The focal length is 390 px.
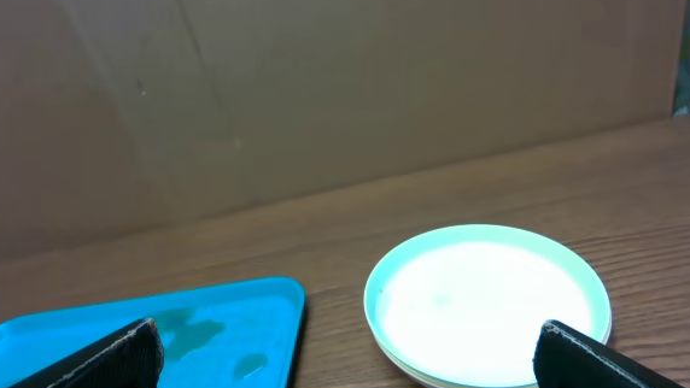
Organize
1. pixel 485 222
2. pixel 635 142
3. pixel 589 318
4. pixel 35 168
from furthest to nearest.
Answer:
1. pixel 35 168
2. pixel 635 142
3. pixel 485 222
4. pixel 589 318

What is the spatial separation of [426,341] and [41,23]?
2.058 feet

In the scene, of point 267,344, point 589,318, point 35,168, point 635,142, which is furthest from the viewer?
point 35,168

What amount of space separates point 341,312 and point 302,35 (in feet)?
1.216

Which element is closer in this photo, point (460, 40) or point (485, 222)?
point (485, 222)

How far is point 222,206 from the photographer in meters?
0.656

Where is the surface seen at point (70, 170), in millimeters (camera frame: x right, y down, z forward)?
(-443, -38, 628)

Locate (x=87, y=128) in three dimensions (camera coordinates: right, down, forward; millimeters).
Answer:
(-393, -100, 595)

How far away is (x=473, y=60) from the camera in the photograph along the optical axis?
54.5 centimetres

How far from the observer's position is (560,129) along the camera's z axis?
588 millimetres

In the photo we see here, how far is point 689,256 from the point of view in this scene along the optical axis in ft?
1.079

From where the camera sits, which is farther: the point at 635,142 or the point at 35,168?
the point at 35,168

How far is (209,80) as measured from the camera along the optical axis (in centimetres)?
56.0

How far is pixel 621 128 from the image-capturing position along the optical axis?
22.68 inches

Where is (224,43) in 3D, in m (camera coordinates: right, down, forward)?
(-0.165, -0.206, 0.538)

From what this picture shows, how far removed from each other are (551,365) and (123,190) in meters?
0.694

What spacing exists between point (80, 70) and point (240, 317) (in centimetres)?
43.6

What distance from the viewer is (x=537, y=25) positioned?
0.523m

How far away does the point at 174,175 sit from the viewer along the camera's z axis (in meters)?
0.630

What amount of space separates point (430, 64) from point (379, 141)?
0.434 ft

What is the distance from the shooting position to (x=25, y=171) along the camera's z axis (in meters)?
0.632

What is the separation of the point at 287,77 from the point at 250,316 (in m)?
0.333

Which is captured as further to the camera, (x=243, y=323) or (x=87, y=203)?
(x=87, y=203)
